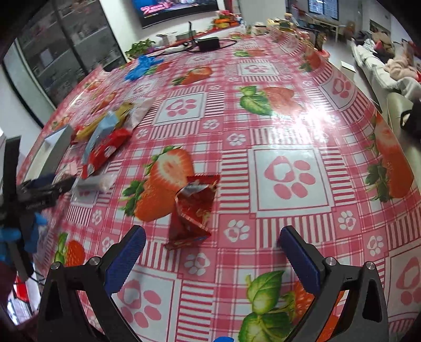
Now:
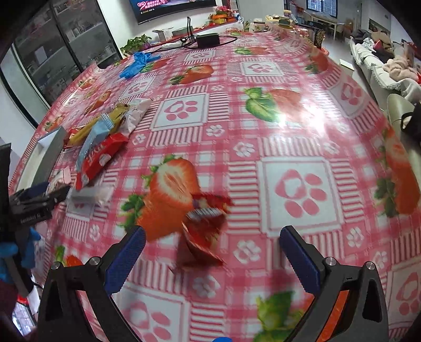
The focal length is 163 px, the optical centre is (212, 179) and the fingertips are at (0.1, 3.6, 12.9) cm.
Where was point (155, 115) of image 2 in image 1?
[157, 112]
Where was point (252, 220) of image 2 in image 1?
[243, 202]
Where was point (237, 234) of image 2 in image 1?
[228, 214]
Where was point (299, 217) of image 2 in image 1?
[288, 199]
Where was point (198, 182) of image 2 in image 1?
[193, 169]
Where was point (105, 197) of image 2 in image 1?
[109, 183]
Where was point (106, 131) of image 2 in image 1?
[111, 126]
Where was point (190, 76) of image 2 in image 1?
[190, 77]
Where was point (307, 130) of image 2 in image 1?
[298, 122]
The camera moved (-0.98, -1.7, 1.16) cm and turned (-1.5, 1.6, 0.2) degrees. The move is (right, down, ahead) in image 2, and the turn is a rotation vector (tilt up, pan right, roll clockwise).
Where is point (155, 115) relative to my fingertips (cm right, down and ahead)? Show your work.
Match in image 1: (157, 112)
Lens distortion: too large to triangulate
Depth: about 20.0 cm
Right of the camera: about -7.8 cm
Down from the camera: about -8.9 cm
From the fingertips = (right, down, depth) - fingertips = (-7.8, -8.9, 20.0) - (0.1, 3.6, 12.9) = (-7.9, -12.5, 7.1) cm
Would closing now pinch that exact spot? no
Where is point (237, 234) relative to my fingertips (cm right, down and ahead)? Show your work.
Match in image 1: (228, 214)
Lens distortion: too large to triangulate
Depth: about 11.5 cm
Right of the camera: about 1.9 cm
Down from the camera: about 4.1 cm
From the fingertips = (right, down, depth) - fingertips = (1.9, 4.1, 11.5) - (0.1, 3.6, 12.9) = (1.8, 0.5, -1.4) cm
Would closing now pinch that exact spot? yes
